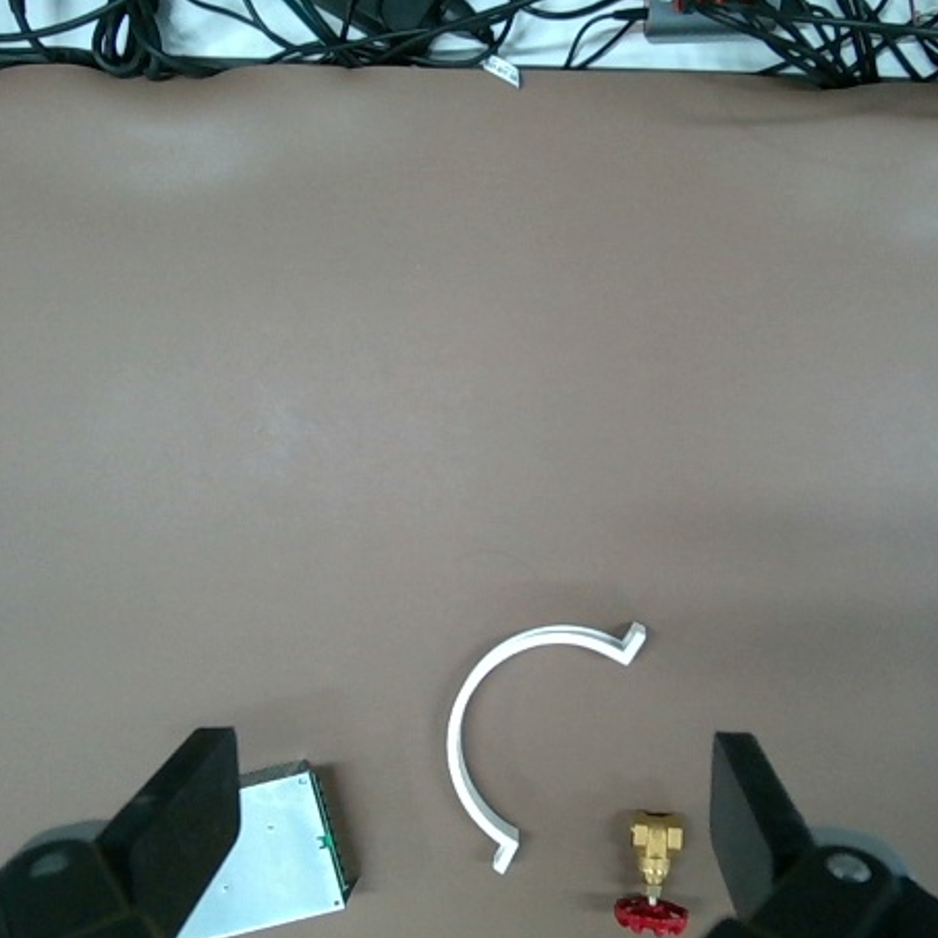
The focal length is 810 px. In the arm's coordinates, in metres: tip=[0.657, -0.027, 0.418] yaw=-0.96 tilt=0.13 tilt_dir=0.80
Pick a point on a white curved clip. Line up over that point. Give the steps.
White curved clip: pixel (623, 650)
Going straight down, the gripper lands at: (528, 581)
Error right in the image ≈ 0.066 m
Error up in the image ≈ -0.047 m
Image right, in the arm's axes = (cos(yaw), sin(yaw)) = (cos(-0.96), sin(-0.96)) = (0.574, -0.819)
Image up, in the arm's axes = (-sin(yaw), cos(yaw)) = (0.819, 0.574)
Move = error right × image right + error up × image up = 0.066 × (0.574, -0.819) + (-0.047) × (0.819, 0.574) = (-0.001, -0.081) m
New position = tip + move = (0.657, -0.027) + (-0.001, -0.081) = (0.656, -0.108) m
Length of the move = √((-0.001)² + (-0.081)²) = 0.081 m
Already lined up (within 0.02 m)? 0.081 ≥ 0.02, so no
